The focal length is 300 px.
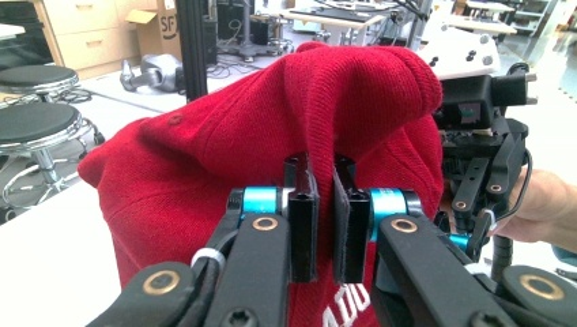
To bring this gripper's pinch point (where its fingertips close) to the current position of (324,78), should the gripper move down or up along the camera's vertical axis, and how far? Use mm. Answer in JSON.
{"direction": "up", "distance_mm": 33}

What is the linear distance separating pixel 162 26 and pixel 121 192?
293.3 cm

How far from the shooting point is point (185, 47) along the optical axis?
1268 millimetres

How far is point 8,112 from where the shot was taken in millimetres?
1056

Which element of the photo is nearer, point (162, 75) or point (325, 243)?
point (325, 243)

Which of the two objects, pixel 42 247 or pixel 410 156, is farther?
pixel 42 247

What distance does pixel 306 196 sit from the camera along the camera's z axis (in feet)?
0.260

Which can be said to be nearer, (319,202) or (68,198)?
(319,202)

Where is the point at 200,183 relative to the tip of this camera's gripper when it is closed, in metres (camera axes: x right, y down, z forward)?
(-0.046, 0.001, 0.008)

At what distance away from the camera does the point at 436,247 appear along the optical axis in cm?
6.1

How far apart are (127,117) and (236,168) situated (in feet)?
7.090

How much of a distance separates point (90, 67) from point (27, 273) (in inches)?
107.24

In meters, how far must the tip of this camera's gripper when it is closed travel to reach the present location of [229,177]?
0.033

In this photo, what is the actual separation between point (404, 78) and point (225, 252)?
2.81 inches

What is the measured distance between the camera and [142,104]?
211.9cm

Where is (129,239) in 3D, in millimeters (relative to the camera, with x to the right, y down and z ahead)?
(-57, 27, 106)

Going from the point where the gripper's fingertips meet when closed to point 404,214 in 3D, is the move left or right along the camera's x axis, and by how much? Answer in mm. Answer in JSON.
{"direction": "right", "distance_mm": 20}

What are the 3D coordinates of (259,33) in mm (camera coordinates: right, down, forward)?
(-351, -1554, 3523)

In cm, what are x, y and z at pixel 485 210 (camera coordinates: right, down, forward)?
(11.3, 2.7, 16.9)

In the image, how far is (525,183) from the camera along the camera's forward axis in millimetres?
187

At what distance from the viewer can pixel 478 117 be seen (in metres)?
0.189

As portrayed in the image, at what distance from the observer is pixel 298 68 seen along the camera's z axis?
0.095m

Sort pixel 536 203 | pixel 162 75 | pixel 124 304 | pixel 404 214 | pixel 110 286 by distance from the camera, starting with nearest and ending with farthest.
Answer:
pixel 124 304 → pixel 404 214 → pixel 536 203 → pixel 110 286 → pixel 162 75

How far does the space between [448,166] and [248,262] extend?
183 millimetres

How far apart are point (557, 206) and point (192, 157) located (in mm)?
254

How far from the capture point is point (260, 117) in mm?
102

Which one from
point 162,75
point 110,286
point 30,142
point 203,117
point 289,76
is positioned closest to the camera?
point 289,76
